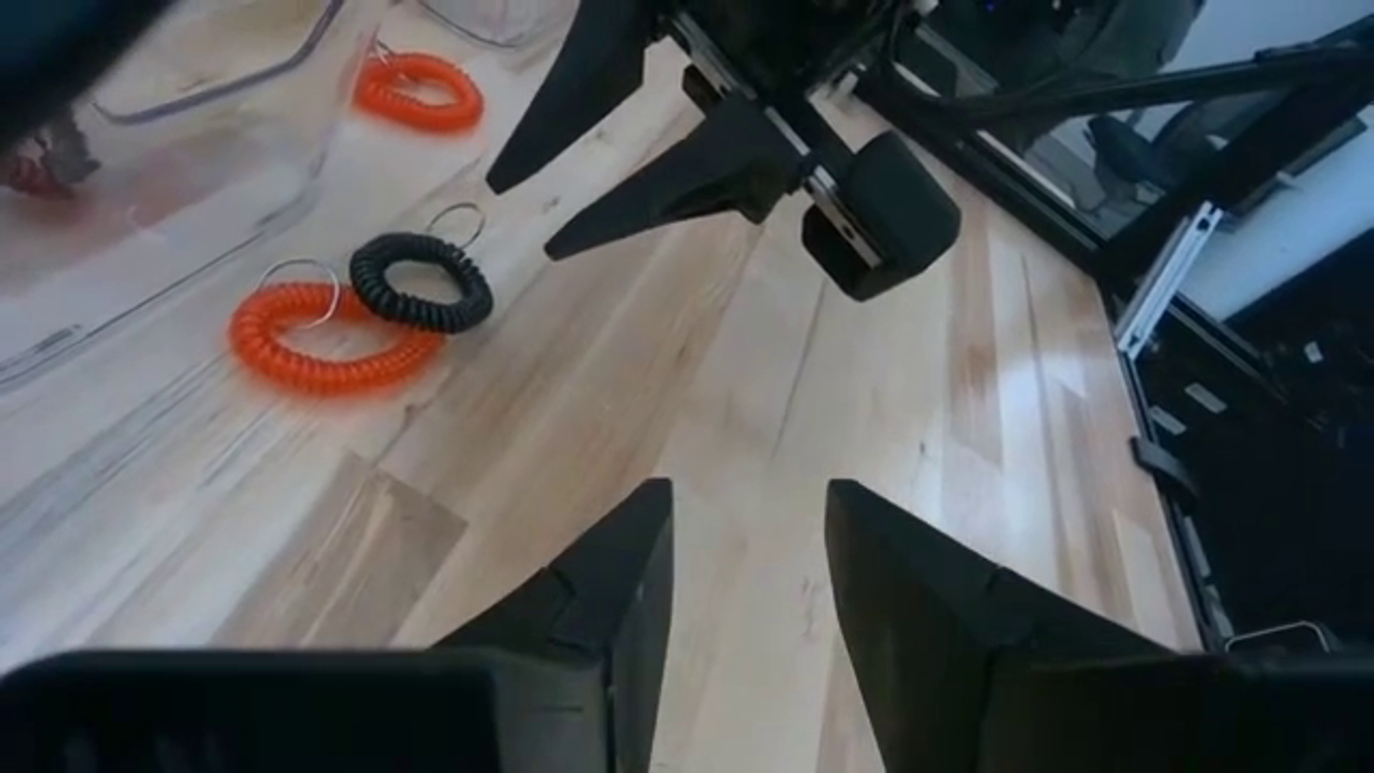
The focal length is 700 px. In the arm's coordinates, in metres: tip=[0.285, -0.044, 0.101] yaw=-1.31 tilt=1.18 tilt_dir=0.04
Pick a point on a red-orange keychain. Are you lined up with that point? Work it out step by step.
Red-orange keychain: at (323, 340)
Spot straight below the gripper: (526, 733)
Offset right in the image ≈ -0.086 m
Offset up in the image ≈ 0.099 m
Image right, in the arm's axes = (cos(yaw), sin(yaw)) = (cos(-1.31), sin(-1.31)) = (0.258, -0.966)
Image up, in the arm's axes = (-sin(yaw), cos(yaw)) = (0.966, 0.258)
Move = offset right · image right + offset up · image up = -0.086 · (0.258, -0.966) + 0.099 · (0.966, 0.258) = (0.073, 0.109) m
Goal = tip + move = (0.285, -0.044) + (0.073, 0.109) = (0.358, 0.065) m
Distance to move = √(0.073² + 0.109²) = 0.131 m
Lined up (within 0.02 m)? 0.131 ≥ 0.02, so no
